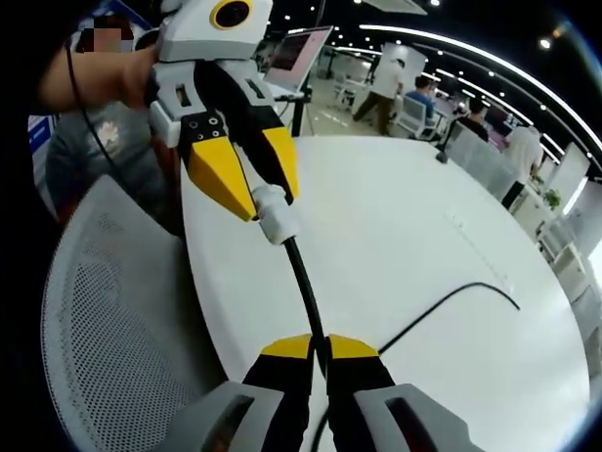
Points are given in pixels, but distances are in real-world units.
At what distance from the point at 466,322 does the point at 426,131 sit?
311.4 cm

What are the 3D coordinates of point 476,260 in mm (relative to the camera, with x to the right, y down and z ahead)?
(420, 79, 359)

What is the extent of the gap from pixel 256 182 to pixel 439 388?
0.499 metres

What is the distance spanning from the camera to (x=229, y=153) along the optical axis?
0.101 meters

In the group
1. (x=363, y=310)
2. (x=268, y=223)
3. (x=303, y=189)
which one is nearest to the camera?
(x=268, y=223)

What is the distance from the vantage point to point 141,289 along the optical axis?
18.4 cm

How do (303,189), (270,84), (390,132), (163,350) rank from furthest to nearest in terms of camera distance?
(390,132) > (270,84) > (303,189) > (163,350)

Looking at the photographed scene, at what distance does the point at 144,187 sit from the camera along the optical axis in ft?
1.738

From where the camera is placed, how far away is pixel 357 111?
3.474 meters

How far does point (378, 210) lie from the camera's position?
0.421 meters

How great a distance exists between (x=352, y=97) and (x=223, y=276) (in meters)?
4.590

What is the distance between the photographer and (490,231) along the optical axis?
46.2 cm

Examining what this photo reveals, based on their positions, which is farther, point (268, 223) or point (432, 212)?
point (432, 212)

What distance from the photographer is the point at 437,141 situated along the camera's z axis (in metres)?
2.491

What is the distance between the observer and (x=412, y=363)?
0.204 meters

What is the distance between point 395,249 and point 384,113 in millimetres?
3551

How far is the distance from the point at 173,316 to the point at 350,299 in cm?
24.2

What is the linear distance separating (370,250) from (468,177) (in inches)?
34.93

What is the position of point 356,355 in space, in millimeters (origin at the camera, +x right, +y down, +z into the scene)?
(23, 56, 75)

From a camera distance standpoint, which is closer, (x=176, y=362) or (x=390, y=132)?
(x=176, y=362)

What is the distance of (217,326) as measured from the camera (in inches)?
8.56

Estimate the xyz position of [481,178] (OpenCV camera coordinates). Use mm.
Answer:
(959, -272, 773)

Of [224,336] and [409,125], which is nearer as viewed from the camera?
[224,336]
